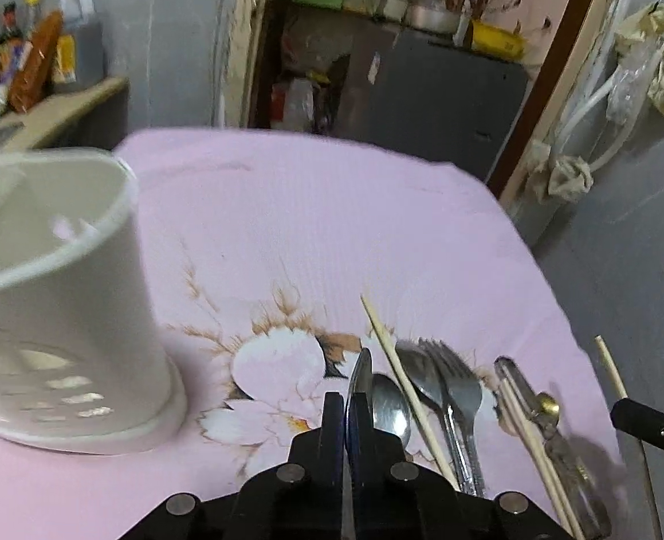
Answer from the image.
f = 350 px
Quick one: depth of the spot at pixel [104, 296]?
0.082 meters
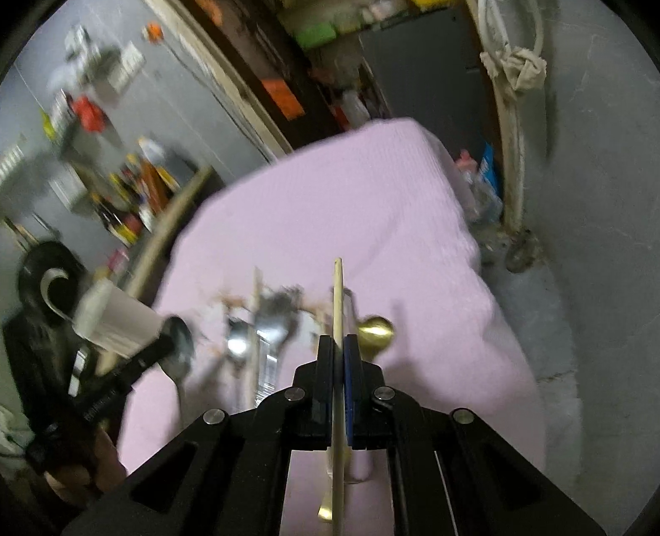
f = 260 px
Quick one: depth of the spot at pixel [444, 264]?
0.186 meters
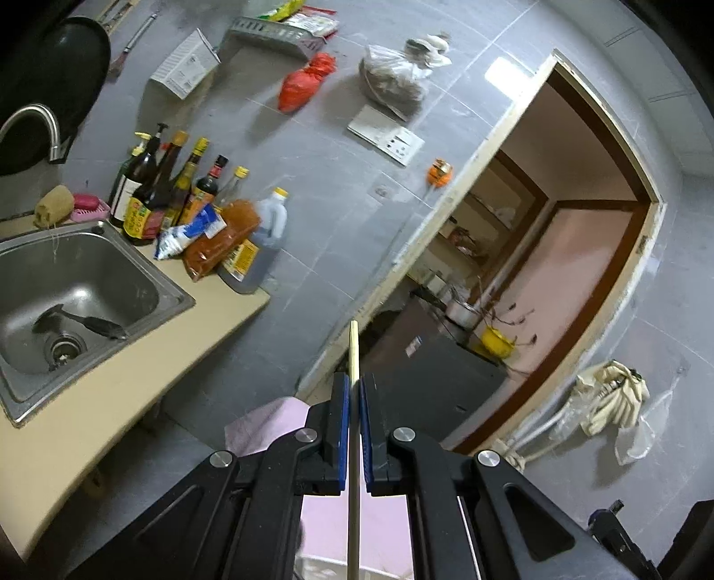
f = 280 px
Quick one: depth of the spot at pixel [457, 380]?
1.185 meters
